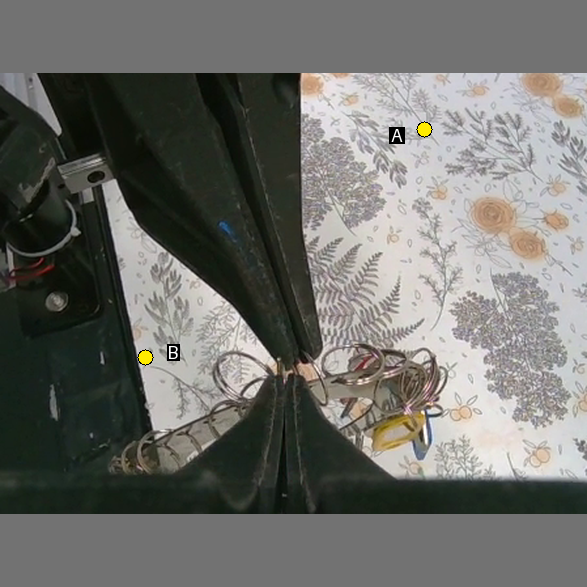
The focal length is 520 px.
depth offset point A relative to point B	101 millimeters
